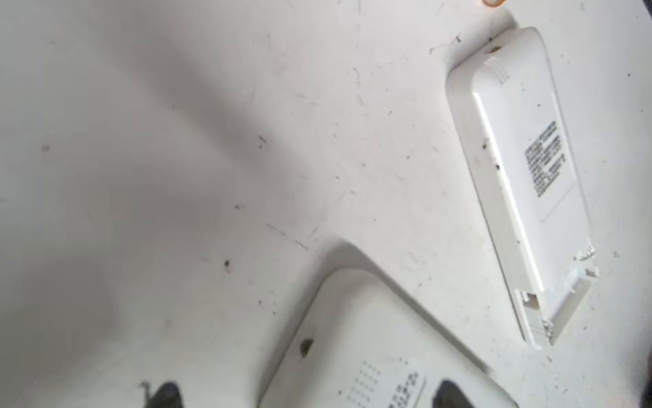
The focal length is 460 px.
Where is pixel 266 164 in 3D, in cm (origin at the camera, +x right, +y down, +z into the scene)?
(-1.7, -1.1, 13.2)

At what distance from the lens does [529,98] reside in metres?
0.182

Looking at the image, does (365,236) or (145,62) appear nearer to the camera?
(145,62)

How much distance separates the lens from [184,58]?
0.372 ft

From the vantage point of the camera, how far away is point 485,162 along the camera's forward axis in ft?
0.595

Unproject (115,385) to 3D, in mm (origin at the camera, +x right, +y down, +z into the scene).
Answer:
(-51, 40, 115)

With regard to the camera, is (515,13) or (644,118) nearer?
(515,13)

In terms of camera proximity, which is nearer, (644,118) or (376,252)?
(376,252)

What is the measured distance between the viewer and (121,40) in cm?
10.4

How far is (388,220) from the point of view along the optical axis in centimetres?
16.4

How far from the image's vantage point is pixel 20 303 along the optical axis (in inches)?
3.92

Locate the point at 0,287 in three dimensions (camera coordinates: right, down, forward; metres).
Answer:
(-0.068, 0.016, 0.097)

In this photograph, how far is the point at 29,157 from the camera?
9.6cm

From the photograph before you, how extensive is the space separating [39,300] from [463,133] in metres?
0.147

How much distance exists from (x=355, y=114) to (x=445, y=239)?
0.064 metres

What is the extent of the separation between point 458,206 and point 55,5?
150mm

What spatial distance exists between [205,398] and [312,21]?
0.104 meters

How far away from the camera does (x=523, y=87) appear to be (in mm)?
179

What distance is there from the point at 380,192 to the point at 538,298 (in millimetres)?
93

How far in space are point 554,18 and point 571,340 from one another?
0.501 ft

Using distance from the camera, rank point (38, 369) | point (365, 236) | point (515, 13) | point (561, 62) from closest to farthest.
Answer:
point (38, 369) → point (365, 236) → point (515, 13) → point (561, 62)

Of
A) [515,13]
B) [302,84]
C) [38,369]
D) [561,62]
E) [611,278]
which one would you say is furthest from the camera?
[611,278]

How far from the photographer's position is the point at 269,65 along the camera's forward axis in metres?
0.129
